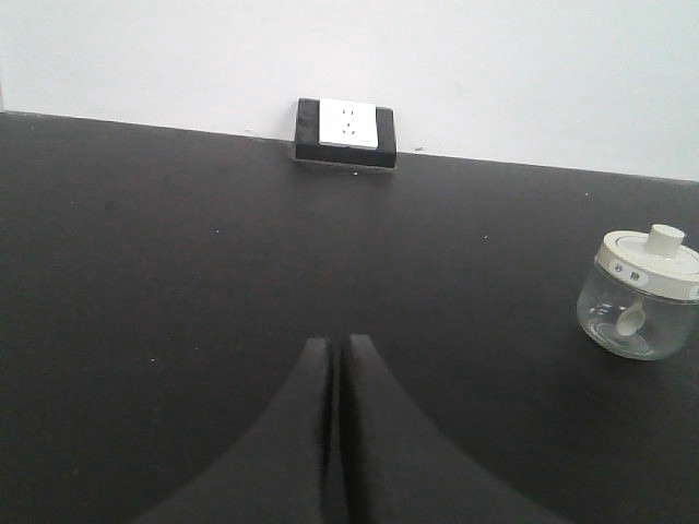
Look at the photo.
How far ahead of the fingertips, along the approach axis, is the lid at (651, 261)?
(A) 26.1 centimetres
(B) 55.1 centimetres
A
how much left or right till im lined up with the lid at (651, 261)
(A) left: 23.4 centimetres
(B) right: 23.4 centimetres
B
